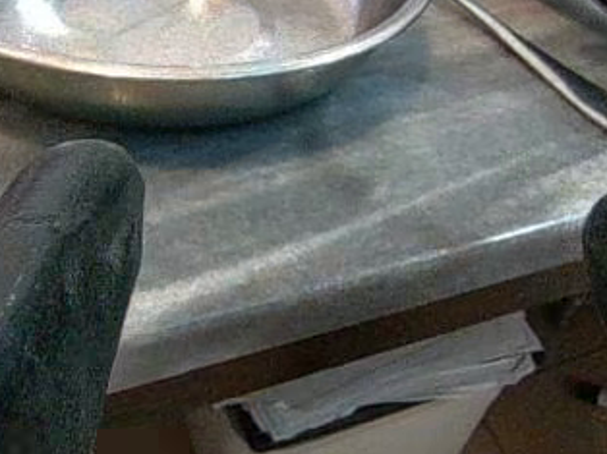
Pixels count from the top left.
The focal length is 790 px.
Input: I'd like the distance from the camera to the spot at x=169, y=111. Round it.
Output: 19 centimeters.
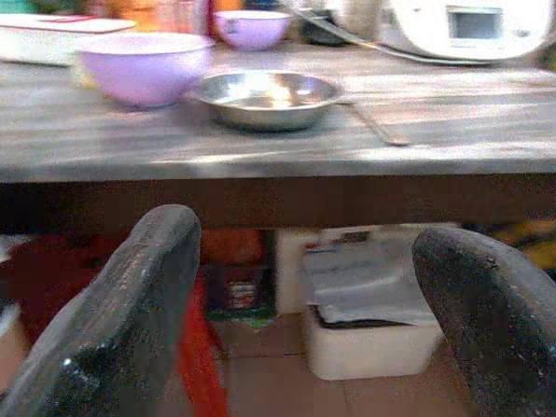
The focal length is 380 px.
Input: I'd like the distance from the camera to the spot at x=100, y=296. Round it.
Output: 6 centimeters.
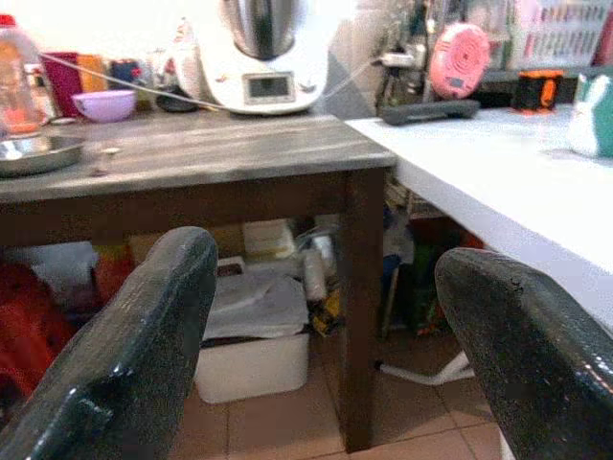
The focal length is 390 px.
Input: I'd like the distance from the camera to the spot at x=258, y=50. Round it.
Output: 90 centimeters.
